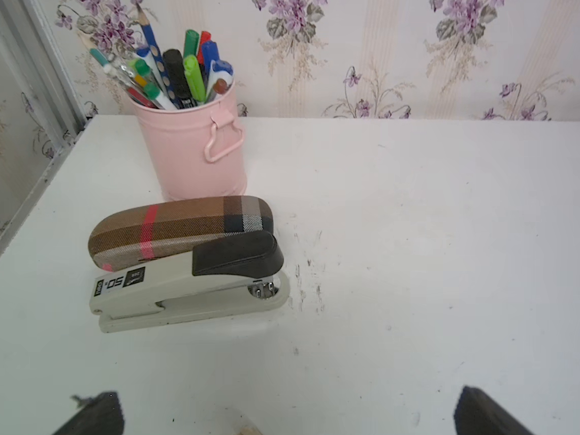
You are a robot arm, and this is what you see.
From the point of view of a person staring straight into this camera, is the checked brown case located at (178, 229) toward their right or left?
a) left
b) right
b
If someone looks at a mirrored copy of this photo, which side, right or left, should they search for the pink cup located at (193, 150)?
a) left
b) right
b
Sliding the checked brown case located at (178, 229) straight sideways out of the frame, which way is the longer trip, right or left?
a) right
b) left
a
